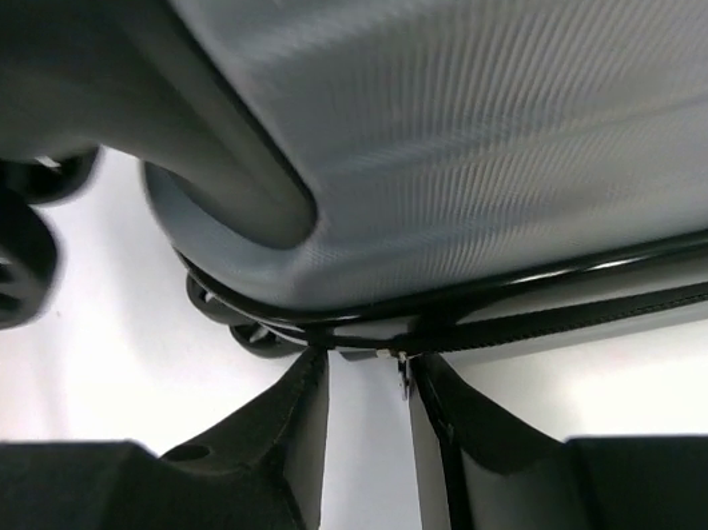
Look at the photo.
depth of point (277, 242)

3.1 inches

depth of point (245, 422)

3.5 inches

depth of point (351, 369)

8.9 inches

